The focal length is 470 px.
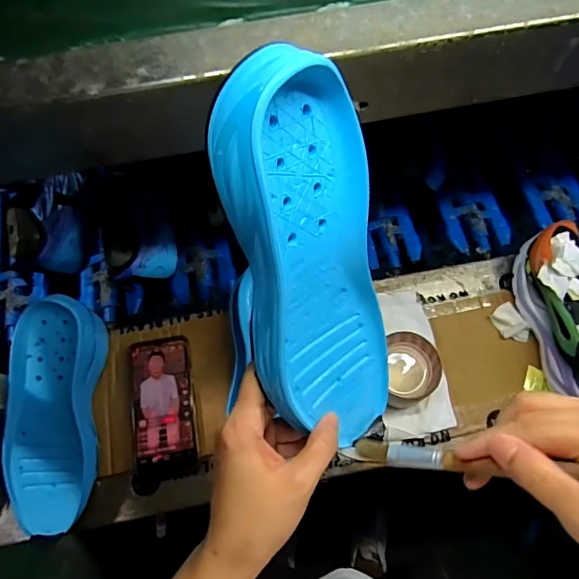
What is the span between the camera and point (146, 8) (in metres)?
0.311

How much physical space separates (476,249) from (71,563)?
1203mm

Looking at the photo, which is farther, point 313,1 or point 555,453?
point 313,1

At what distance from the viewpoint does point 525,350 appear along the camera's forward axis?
608 mm

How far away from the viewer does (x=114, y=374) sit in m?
0.609

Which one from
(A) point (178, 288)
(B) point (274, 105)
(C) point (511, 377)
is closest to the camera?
(B) point (274, 105)

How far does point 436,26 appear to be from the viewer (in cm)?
30.7

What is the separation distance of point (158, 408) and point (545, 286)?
1.626 feet

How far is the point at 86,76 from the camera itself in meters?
0.295

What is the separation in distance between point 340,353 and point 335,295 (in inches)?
1.80

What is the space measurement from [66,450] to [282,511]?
372 mm

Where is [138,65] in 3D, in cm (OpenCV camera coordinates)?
(-9.6, -14.2, 29.6)

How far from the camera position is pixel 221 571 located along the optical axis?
0.885 ft

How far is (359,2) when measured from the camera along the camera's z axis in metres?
0.311

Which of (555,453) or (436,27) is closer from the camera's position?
(555,453)

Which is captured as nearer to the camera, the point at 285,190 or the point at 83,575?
the point at 285,190

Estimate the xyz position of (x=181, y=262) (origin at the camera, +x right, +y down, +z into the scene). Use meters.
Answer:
(-0.158, -0.040, 0.692)

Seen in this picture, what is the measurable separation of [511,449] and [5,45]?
0.392m

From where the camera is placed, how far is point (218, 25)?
12.13 inches

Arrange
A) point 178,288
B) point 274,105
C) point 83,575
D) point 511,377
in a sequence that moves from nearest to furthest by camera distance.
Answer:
point 274,105 → point 511,377 → point 178,288 → point 83,575

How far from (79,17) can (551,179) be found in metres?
0.696

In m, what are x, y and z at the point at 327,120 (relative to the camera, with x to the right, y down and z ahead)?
(0.021, -0.093, 0.255)

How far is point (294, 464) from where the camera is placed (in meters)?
0.289
